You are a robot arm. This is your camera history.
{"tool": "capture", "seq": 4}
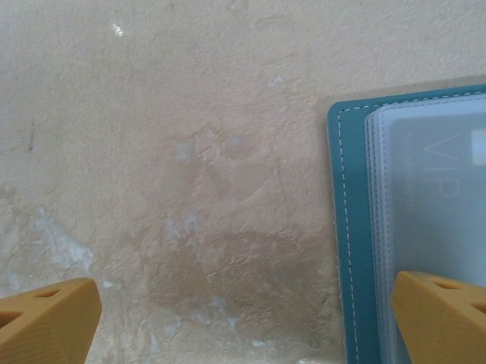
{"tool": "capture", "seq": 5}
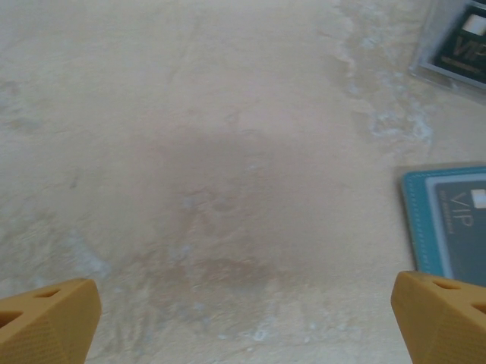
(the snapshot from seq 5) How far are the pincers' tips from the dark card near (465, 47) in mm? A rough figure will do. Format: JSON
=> {"value_mm": 205}
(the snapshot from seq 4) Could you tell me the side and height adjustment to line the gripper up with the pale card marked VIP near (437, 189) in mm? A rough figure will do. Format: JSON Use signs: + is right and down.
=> {"right_mm": 63, "down_mm": -27}
